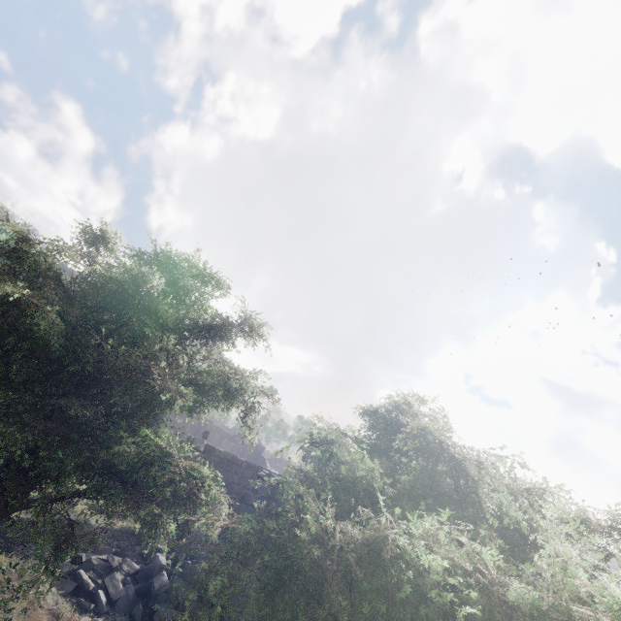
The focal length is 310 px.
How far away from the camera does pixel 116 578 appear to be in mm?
9555

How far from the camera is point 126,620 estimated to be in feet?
28.8

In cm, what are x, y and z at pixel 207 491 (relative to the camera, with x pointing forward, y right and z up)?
(517, -172, -301)

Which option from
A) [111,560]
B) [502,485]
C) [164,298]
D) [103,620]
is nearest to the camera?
[502,485]

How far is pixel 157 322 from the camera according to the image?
7391 millimetres

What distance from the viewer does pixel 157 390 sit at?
5605 mm

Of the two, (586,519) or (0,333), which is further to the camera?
(0,333)

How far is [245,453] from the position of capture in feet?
181

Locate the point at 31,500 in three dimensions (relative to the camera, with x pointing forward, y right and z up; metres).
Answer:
(6.52, -5.86, -3.99)

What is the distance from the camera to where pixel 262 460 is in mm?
53312

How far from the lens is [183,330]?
8.05 metres

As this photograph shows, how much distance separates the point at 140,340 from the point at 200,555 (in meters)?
7.88

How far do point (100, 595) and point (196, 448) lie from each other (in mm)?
5878

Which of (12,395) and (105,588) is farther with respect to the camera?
(105,588)

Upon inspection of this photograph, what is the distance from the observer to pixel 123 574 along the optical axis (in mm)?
10062

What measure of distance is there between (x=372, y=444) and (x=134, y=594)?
872 centimetres

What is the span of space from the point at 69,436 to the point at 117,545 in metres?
9.92

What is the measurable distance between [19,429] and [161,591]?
7892 millimetres

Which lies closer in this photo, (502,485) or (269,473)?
(502,485)

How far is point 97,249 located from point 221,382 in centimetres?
554

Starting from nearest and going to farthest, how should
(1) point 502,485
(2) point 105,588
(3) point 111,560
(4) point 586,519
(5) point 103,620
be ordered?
(1) point 502,485 → (4) point 586,519 → (5) point 103,620 → (2) point 105,588 → (3) point 111,560

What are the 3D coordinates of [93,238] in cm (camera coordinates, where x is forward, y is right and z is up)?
(896, -626, 209)

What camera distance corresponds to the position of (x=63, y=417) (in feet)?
19.4
